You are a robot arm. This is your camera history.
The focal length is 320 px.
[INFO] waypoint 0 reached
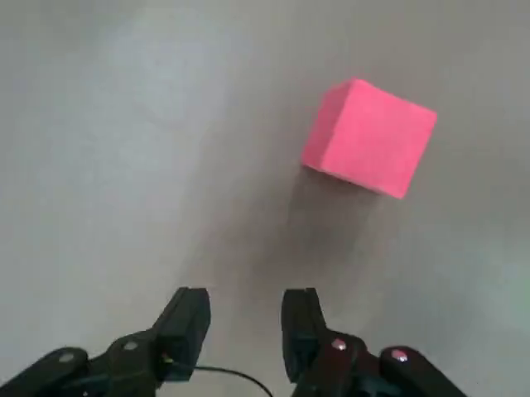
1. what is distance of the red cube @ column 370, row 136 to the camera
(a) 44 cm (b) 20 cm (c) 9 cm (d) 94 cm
(b)
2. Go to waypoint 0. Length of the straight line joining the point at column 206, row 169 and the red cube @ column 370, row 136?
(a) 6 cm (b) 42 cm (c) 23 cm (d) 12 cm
(d)
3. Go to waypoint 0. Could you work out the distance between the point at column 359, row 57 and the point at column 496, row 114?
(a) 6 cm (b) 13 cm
(b)
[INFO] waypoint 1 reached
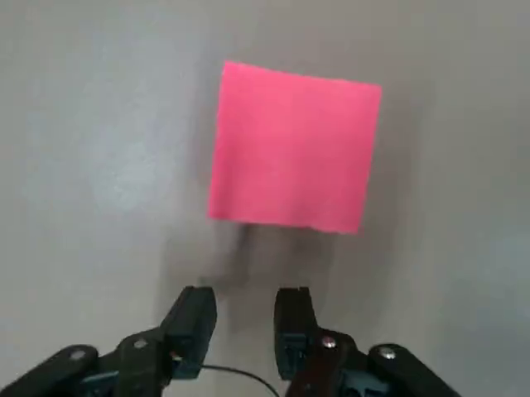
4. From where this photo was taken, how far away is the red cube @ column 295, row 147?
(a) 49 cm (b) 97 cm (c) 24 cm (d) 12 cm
(d)
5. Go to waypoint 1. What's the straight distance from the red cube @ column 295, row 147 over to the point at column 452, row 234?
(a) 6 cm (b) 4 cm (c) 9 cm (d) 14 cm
(d)
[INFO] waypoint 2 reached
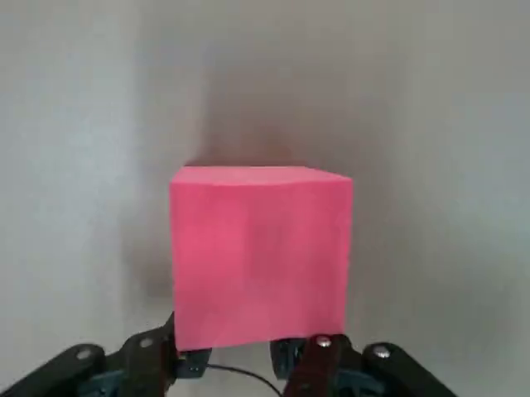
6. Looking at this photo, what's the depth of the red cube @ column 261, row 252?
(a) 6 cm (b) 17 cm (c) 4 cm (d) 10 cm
(d)
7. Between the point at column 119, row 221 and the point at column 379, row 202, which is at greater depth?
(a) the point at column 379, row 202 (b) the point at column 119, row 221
(a)
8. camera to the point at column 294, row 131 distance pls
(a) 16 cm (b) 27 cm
(a)
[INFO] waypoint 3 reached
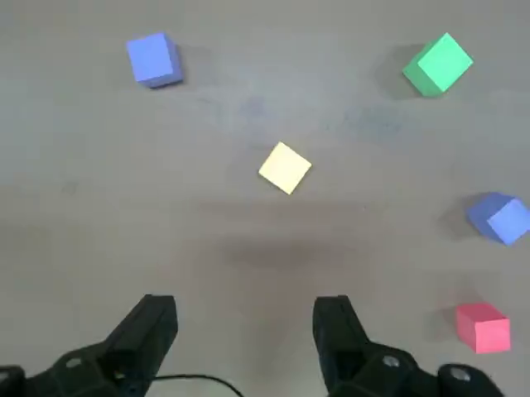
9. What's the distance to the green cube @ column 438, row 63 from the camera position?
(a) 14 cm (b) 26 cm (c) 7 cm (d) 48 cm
(d)
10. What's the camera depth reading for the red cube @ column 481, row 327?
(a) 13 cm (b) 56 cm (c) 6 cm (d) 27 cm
(b)
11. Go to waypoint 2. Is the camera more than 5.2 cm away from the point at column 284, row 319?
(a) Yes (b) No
(a)
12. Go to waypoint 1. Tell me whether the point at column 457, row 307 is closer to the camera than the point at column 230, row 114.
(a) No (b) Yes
(a)
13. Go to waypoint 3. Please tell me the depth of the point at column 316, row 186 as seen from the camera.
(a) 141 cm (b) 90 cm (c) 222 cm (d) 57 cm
(d)
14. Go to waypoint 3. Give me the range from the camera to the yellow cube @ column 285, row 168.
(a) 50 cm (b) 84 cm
(a)
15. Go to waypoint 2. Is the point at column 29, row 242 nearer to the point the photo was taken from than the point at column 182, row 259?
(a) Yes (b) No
(b)
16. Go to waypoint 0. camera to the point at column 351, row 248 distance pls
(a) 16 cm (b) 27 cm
(b)
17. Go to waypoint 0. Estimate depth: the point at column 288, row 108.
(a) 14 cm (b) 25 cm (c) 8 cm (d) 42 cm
(b)
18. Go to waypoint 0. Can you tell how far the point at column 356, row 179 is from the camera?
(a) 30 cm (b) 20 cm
(b)
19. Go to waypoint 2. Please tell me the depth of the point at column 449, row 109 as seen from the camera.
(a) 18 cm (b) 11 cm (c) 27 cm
(a)
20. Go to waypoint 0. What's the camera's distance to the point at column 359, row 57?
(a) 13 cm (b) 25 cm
(b)
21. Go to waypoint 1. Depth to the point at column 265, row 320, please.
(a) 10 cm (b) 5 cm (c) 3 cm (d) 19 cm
(d)
